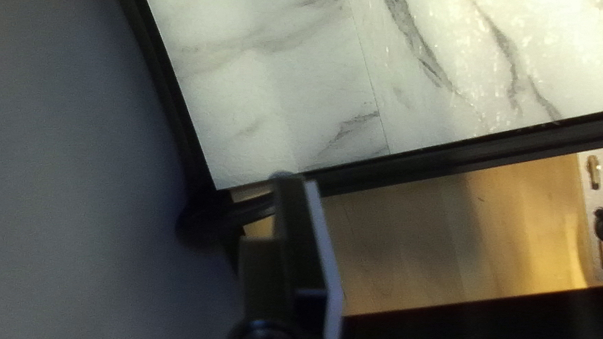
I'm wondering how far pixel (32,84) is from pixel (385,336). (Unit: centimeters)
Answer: Roughly 40.2 cm.
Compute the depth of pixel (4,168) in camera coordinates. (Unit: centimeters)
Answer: Roughly 42.1 cm.
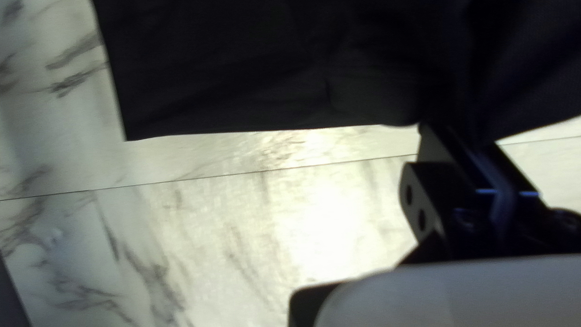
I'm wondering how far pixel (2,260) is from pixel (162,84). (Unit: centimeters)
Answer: Roughly 31.9 cm.
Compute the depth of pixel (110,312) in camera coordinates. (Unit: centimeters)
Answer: Roughly 48.4 cm.
